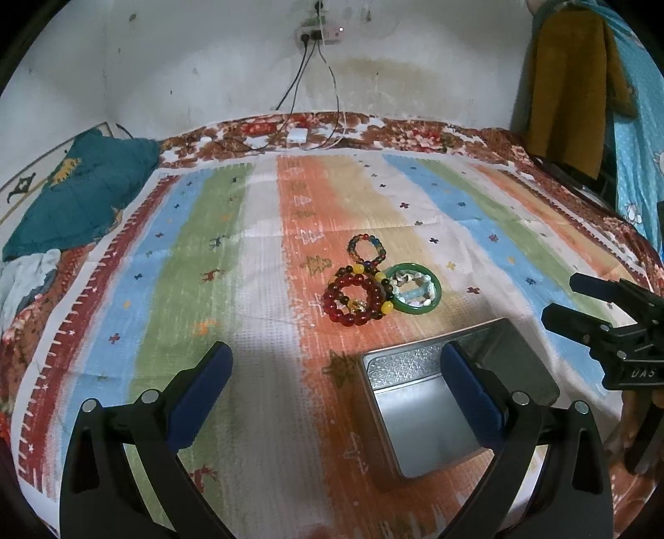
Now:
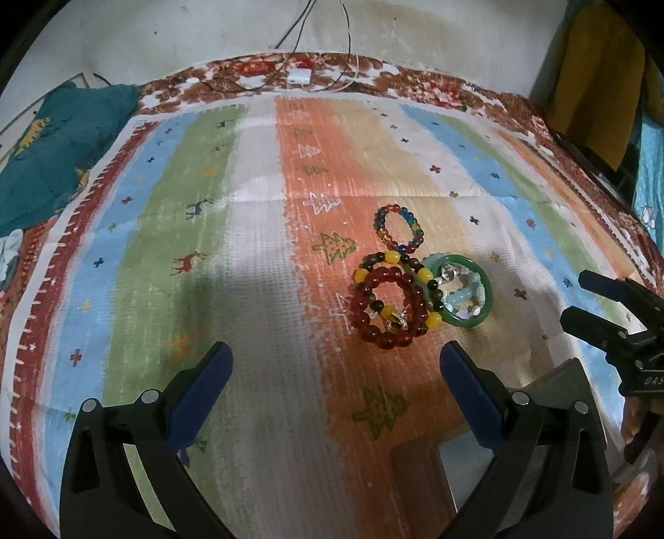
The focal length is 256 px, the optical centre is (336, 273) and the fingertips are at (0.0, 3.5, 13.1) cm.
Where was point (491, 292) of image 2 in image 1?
[440, 288]
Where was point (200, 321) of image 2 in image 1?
[218, 312]
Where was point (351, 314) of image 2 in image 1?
[324, 304]
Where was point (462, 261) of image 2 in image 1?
[416, 268]
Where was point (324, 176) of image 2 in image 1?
[312, 218]
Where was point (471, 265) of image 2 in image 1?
[423, 269]
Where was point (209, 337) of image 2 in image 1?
[224, 321]
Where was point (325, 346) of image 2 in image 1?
[304, 323]
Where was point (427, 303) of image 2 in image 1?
[382, 296]
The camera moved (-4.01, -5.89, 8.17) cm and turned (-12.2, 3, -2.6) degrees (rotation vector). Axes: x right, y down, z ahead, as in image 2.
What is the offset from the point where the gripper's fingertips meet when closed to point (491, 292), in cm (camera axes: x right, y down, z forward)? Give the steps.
Same point in image 1: (440, 288)
Lens distortion: too large to triangulate
Depth ≈ 22.1 cm
Right of the camera ≈ 15.4 cm
Down from the camera ≈ 1.8 cm
Offset = (right, down, depth) - fingertips = (15.4, 1.8, 22.1) - (0.0, 3.5, 13.1) = (15.4, -1.7, 9.0) cm
Between the fingers? no
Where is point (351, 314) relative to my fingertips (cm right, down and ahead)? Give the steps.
Same point in image 1: (324, 304)
Lens distortion: small
Without the rotation = (324, 304) rotated by (12.2, -3, 2.6) degrees = (310, 248)
Disparity in y = 248 - 314 = -66 px
Pixels from centre = 248 - 273 = -25 px
Depth = (focal length · move down - pixels from centre · move ahead) / disparity = (256 · (-5.89) - (-25) · 8.17) / (-66) = (-1507.84 - (-204.25)) / (-66) = -1303.59 / (-66) = 19.8 cm
Right of the camera = (x - centre x) · depth / focal length = (351 - 336) · 19.8 / 256 = 1.2 cm
Down from the camera = (y - centre y) · depth / focal length = (314 - 273) · 19.8 / 256 = 3.2 cm
Offset = (right, down, depth) - fingertips = (1.2, 3.2, 19.8) - (0.0, 3.5, 13.1) = (1.2, -0.3, 6.7) cm
Between the fingers? no
